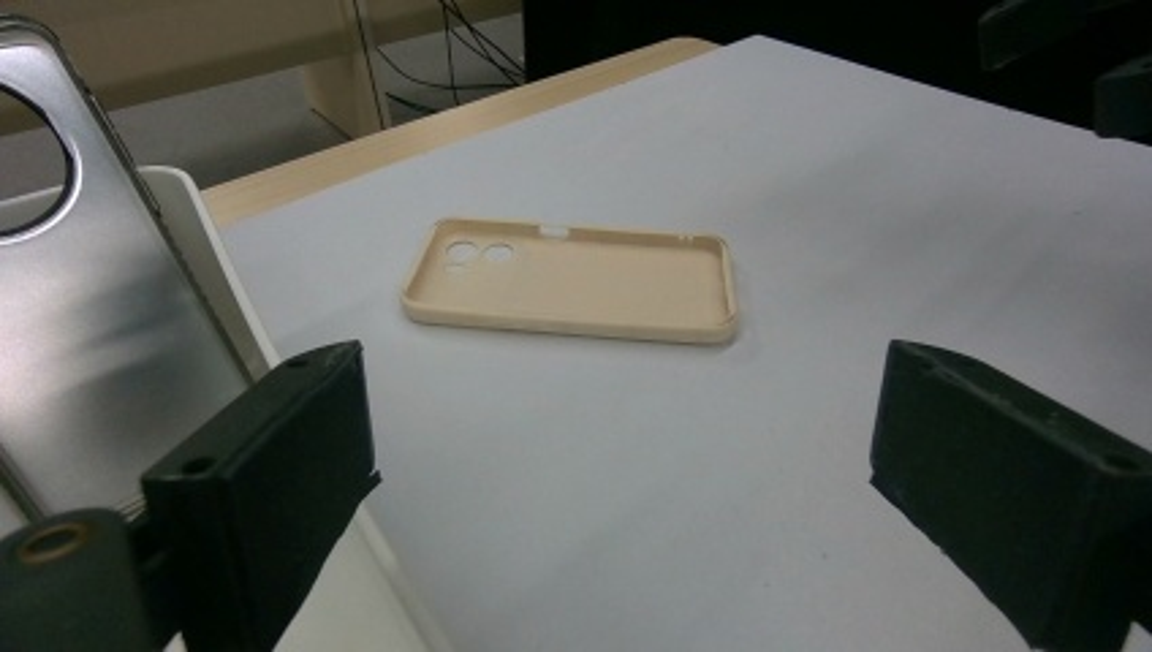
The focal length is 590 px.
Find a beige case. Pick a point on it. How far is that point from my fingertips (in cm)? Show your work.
Where the fingertips would meet: pixel (625, 365), depth: about 11.4 cm
Beige case: pixel (506, 275), depth: about 32.1 cm
Ahead = object depth - fingertip depth = 32.1 - 11.4 = 20.7 cm
Right of the fingertips: about -4.7 cm
Down from the fingertips: about -3.5 cm
Straight-line distance = sqrt(ahead^2 + right^2 + down^2) = sqrt(20.7^2 + (-4.7)^2 + (-3.5)^2) = 21.5 cm
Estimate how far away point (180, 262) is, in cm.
22.0
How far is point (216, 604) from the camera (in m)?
0.06
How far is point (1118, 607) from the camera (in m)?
0.06
